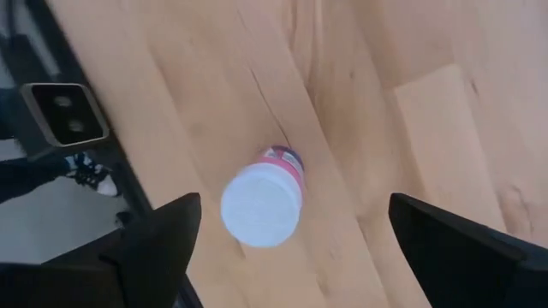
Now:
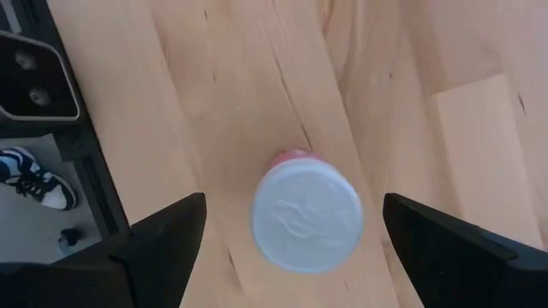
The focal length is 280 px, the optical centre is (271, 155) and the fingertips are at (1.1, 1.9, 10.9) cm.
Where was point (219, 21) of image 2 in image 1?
[203, 46]
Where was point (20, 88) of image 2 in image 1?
[61, 122]
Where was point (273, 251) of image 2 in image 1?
[238, 231]
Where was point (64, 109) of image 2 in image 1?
[94, 133]
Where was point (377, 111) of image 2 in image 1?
[342, 108]
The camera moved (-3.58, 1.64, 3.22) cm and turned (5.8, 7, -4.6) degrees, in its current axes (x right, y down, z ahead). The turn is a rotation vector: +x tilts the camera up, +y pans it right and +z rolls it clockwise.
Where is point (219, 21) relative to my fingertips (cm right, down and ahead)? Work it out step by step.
Same point in image 1: (203, 46)
Lens distortion: small
Without the rotation = (203, 46) rotated by (-5.8, -7, 4.6) degrees = (177, 68)
Disparity in y = 68 - 21 = 47 px
Pixels from centre = 68 - 155 = -87 px
Depth = (focal length * move down - pixels from centre * move ahead) / disparity = (280 * 1.64 - (-87) * 3.22) / 47 = (459.2 - (-280.14)) / 47 = 739.34 / 47 = 15.7 cm
Right of the camera = (x - centre x) * depth / focal length = (219 - 271) * 15.7 / 280 = -2.9 cm
Down from the camera = (y - centre y) * depth / focal length = (21 - 155) * 15.7 / 280 = -7.5 cm
Offset = (right, down, depth) - fingertips = (-2.9, -7.5, 15.7) - (1.1, 1.9, 10.9) = (-4.0, -9.4, 4.8) cm
Between the fingers? no
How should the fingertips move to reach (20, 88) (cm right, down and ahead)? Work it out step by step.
Same point in image 1: (61, 122)
Lens distortion: small
Without the rotation = (61, 122) rotated by (-5.8, -7, 4.6) degrees = (7, 129)
Disparity in y = 129 - 88 = 41 px
Pixels from centre = 129 - 155 = -26 px
Depth = (focal length * move down - pixels from centre * move ahead) / disparity = (280 * 1.64 - (-26) * 3.22) / 41 = (459.2 - (-83.72)) / 41 = 542.92 / 41 = 13.2 cm
Right of the camera ≈ -12.0 cm
Down from the camera ≈ -3.2 cm
Offset = (right, down, depth) - fingertips = (-12.0, -3.2, 13.2) - (1.1, 1.9, 10.9) = (-13.1, -5.1, 2.3) cm
Between the fingers? no
